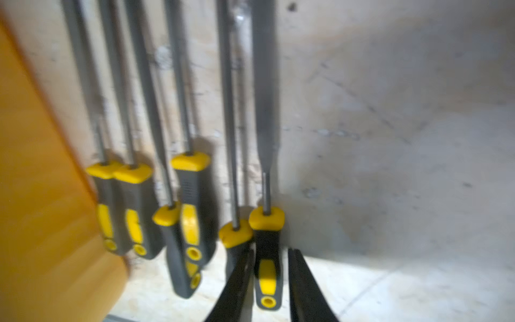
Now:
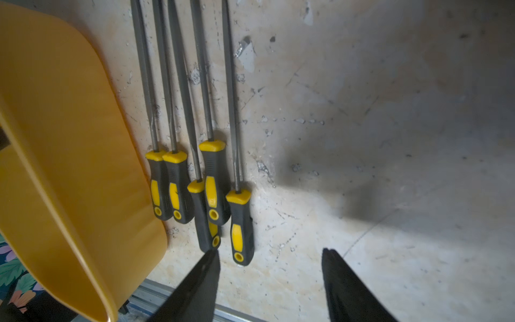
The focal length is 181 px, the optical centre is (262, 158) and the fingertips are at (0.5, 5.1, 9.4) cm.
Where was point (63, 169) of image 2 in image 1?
out of view
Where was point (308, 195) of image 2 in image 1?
[323, 227]
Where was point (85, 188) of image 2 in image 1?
out of view
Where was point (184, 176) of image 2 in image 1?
[148, 201]
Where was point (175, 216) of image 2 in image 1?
[136, 251]
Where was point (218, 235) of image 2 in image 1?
[198, 274]
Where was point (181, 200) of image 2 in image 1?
[146, 231]
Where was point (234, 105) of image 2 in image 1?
[225, 105]
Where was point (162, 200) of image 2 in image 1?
[117, 231]
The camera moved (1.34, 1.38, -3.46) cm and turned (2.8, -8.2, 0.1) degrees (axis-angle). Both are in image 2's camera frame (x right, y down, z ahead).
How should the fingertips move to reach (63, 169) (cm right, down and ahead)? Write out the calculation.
Same point in image 1: out of view, so can't triangulate
Depth by eye ≈ 11.2 cm
Right of the camera = (x − centre x) × depth ÷ focal length = (63 − 262) × 11.2 ÷ 181 = -12.3 cm
Down from the camera = (y − centre y) × depth ÷ focal length = (169 − 158) × 11.2 ÷ 181 = 0.7 cm
Offset = (right, down, depth) − fingertips = (-12.3, 0.7, 11.2) − (0.5, 5.1, 9.4) = (-12.8, -4.4, 1.8) cm
Is that point where the fingertips would close? no
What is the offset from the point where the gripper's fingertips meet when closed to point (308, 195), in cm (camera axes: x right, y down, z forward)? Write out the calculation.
Same point in image 1: (323, 227)
Lens distortion: small
With the camera's turn undone = (323, 227) rotated by (-2.8, 8.2, -0.1) degrees = (355, 242)
Disparity in x = 355 − 308 = 47 px
Pixels from centre = 355 − 262 = 93 px
Depth = (focal length × move right − pixels from centre × move ahead) ÷ disparity = (181 × 1.34 − 93 × (-3.46)) ÷ 47 = (242.54 − (-321.78)) ÷ 47 = 564.32 ÷ 47 = 12.0 cm
Right of the camera ≈ 3.0 cm
Down from the camera ≈ 2.3 cm
Offset = (right, down, depth) − fingertips = (3.0, 2.3, 12.0) − (0.5, 5.1, 9.4) = (2.5, -2.8, 2.6) cm
Is that point where the fingertips would close? no
